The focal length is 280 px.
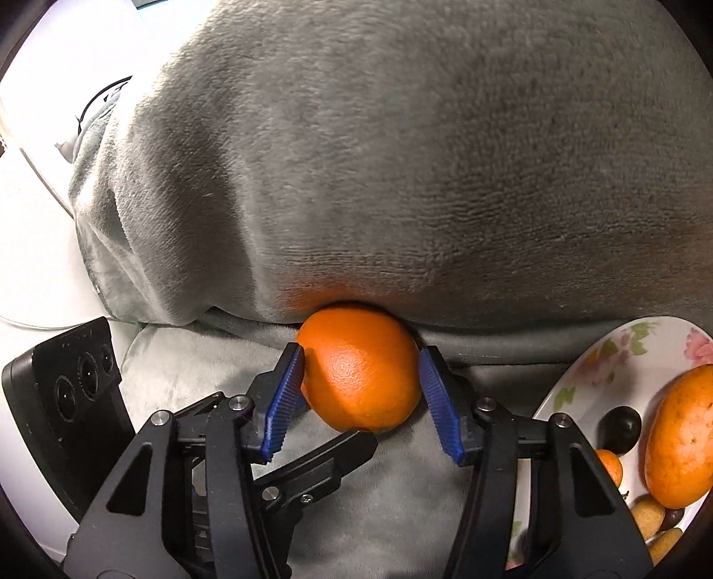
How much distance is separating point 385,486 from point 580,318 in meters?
0.132

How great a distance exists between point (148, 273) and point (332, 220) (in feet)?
0.454

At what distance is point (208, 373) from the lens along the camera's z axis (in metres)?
0.213

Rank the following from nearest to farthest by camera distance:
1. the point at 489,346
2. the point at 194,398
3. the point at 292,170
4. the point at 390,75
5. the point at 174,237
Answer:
the point at 390,75 → the point at 292,170 → the point at 174,237 → the point at 489,346 → the point at 194,398

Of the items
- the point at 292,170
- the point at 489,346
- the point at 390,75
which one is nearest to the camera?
the point at 390,75

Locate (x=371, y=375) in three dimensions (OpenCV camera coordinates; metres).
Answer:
(0.006, 0.040, 0.111)

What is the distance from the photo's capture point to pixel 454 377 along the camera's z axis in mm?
92

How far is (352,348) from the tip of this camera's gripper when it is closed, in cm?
1.5

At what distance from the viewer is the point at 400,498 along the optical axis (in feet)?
0.369

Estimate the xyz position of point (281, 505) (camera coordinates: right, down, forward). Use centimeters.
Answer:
(-2.7, 7.9, 7.0)

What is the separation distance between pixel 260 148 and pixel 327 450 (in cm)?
10.4

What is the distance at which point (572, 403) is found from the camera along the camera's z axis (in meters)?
0.088

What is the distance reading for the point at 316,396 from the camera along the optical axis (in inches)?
4.69

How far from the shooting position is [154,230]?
100 mm

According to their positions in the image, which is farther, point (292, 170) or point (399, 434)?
point (399, 434)

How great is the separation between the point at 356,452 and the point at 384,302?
0.064m

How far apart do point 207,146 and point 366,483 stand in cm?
17.4

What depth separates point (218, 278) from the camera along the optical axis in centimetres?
14.3

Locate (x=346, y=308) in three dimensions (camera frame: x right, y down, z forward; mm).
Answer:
(-6, 13, 131)

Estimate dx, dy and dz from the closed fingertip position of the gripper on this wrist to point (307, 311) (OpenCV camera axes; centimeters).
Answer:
(-2.9, -2.0, 1.9)

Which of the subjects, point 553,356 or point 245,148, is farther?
point 553,356

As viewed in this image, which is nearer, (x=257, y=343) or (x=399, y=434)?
(x=399, y=434)

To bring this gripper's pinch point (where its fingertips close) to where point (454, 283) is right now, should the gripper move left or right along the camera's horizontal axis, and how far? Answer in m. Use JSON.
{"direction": "right", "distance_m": 0.028}

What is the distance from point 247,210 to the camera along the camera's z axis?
8.9cm

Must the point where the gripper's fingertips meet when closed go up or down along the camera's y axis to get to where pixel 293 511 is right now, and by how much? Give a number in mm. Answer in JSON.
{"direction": "down", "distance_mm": 48}

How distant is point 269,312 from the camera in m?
0.166

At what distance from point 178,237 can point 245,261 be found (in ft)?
0.118
